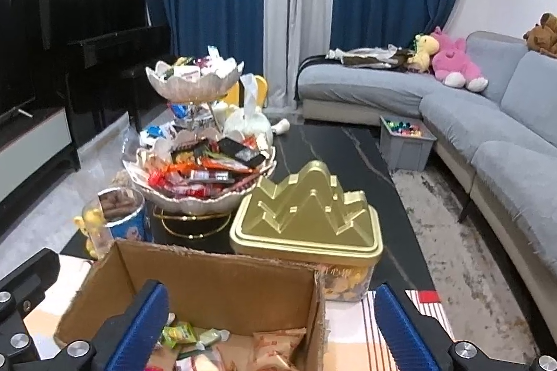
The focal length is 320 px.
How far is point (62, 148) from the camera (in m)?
1.505
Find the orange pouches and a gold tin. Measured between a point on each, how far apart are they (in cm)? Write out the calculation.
Orange pouches: pixel (274, 359), depth ≈ 32.2 cm
Gold tin: pixel (306, 221), depth ≈ 41.5 cm
Difference in the image plane ≈ 15.3 cm
Depth difference = 41.5 − 32.2 = 9.3 cm
Total distance = √(difference in the image plane² + depth difference²) = √(15.3² + 9.3²) = 17.9 cm
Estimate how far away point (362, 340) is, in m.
0.402
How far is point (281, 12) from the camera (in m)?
2.281
